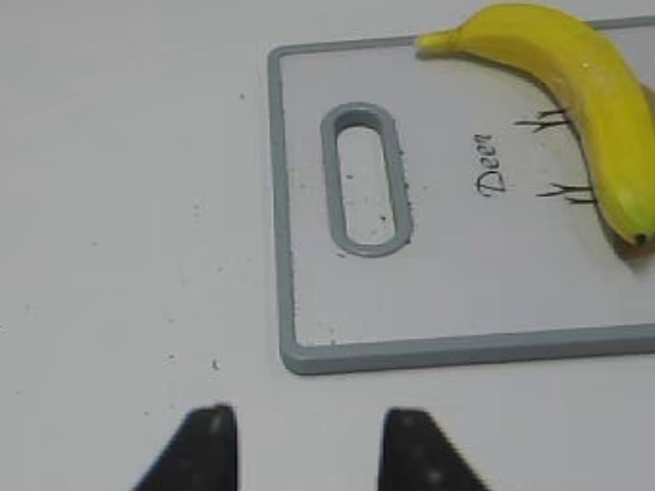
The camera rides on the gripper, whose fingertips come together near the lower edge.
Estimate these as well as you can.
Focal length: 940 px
By how much, and which way, is the banana @ (540, 41) off to the side of the gripper? 12.6 cm right to line up with the banana @ (540, 41).
How far is the banana @ (540, 41) beyond where the jaws currently end, along the gripper axis? 40.1 cm forward.
